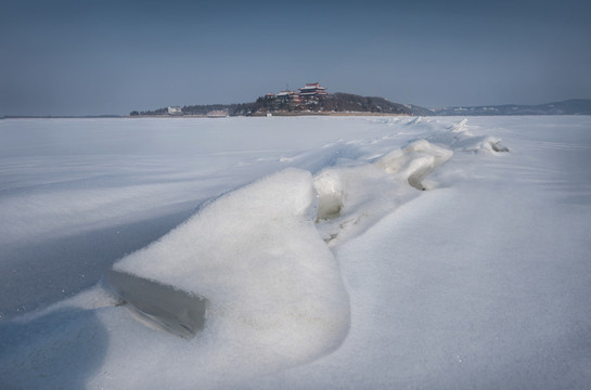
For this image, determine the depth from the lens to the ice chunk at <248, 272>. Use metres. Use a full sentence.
In this image, the depth of the ice chunk at <248, 272> is roughly 1.35m.

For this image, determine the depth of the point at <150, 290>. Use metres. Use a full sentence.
In this image, the depth of the point at <150, 290> is roughly 1.27m.

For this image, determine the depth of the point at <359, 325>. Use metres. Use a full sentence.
In this image, the depth of the point at <359, 325> is roughly 1.23m.

